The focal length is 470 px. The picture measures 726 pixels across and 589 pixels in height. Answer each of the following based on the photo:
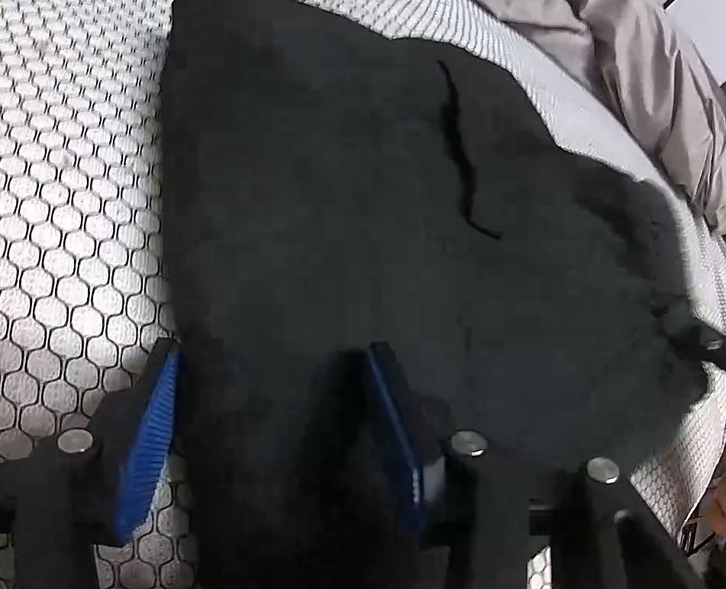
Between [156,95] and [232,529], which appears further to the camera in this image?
[156,95]

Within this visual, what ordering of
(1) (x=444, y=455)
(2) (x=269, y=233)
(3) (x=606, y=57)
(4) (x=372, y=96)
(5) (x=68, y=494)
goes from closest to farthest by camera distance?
1. (5) (x=68, y=494)
2. (1) (x=444, y=455)
3. (2) (x=269, y=233)
4. (4) (x=372, y=96)
5. (3) (x=606, y=57)

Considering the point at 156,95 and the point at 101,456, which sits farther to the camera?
the point at 156,95

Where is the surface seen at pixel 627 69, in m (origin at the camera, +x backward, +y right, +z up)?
(-0.629, 0.452, 0.342)

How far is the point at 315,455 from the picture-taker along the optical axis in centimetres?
12.7

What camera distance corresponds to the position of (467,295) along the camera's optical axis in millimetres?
188

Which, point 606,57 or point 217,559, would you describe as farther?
point 606,57

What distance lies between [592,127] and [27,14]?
654mm

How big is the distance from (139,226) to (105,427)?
86 mm

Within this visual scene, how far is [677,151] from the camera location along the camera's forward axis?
2.247ft

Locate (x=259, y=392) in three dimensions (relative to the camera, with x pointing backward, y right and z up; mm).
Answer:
(-127, -28, -27)

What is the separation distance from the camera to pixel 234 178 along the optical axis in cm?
14.9

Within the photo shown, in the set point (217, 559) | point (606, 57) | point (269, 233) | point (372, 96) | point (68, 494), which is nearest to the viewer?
point (68, 494)

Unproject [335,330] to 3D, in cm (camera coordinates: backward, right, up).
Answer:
(-14.5, -0.8, -1.1)

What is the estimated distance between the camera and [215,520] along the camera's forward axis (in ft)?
0.37

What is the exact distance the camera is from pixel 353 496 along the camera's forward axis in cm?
12.6

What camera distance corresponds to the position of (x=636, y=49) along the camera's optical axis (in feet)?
1.99

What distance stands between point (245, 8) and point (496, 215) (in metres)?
0.14

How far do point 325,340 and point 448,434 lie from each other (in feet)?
0.20

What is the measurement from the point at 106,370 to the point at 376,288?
0.09 metres

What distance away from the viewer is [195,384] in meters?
0.12

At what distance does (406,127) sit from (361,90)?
0.03m

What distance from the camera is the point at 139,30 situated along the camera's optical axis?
0.18 m
